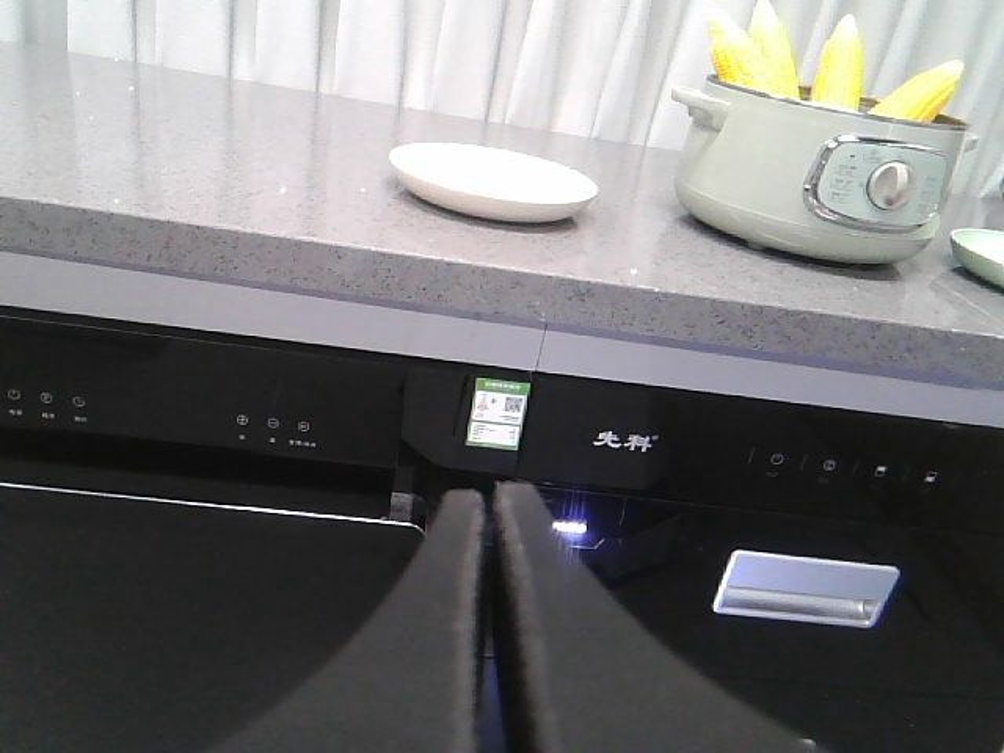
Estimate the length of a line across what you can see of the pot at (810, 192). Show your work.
Real size ~ 12.4 cm
Edge pixels: (800, 253), (825, 105)
Size in the image = sqrt((825 - 800)**2 + (253 - 105)**2) = 150 px
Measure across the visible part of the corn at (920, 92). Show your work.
Real size ~ 4.2 cm
Edge pixels: (910, 78), (936, 114)
Size in the image = sqrt((936 - 910)**2 + (114 - 78)**2) = 44 px
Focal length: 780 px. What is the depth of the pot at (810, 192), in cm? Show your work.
Depth = focal length * real size / size in the image = 780 * 12.4 / 150 = 64.5 cm
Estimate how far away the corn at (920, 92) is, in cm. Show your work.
Depth = focal length * real size / size in the image = 780 * 4.2 / 44 = 74.5 cm
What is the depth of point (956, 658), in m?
0.779
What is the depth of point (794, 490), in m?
0.682
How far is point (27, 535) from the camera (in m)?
0.653
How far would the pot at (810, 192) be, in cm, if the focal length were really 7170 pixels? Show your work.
Depth = focal length * real size / size in the image = 7170 * 12.4 / 150 = 592.7 cm
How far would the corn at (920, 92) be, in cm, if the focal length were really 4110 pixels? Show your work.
Depth = focal length * real size / size in the image = 4110 * 4.2 / 44 = 392.3 cm
